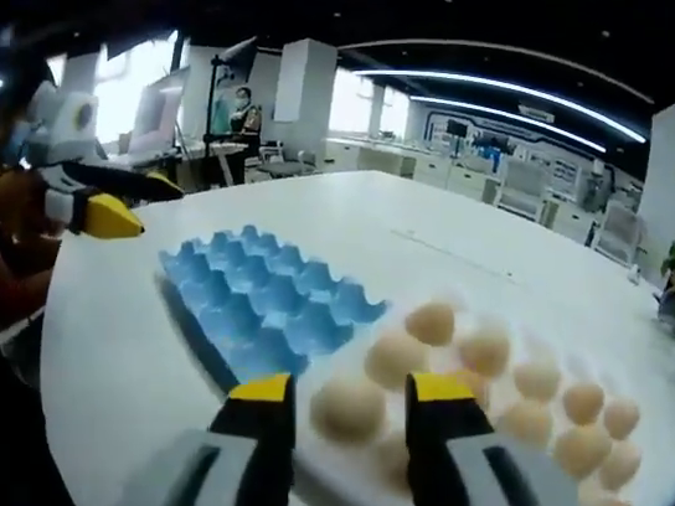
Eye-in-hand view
Please tell me the depth of point (331,102) as seen from the camera. Use cm. Format: JSON
Answer: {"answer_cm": 421.9}
Distance from camera: which is greater, point (422,246) or point (382,92)? Format: JSON
Answer: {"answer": "point (382,92)"}
Which has the larger depth value, point (375,355) or point (417,176)? Format: JSON
Answer: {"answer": "point (417,176)"}
Checking: how far is point (382,92) from point (375,355) (cm)? Format: JSON
Answer: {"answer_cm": 682.0}
How far from the camera would you say point (267,396) is (cm)? Format: JSON
Answer: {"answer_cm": 8.8}
distance camera point (483,418)
Use cm. Format: JSON
Answer: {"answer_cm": 6.3}
How far is point (422,246) away from point (483,418) (cm)? Format: JSON
Answer: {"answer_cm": 40.2}
What is the direct line distance between point (267,396) and point (417,176) (cm)? Format: JSON
Answer: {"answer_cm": 286.0}
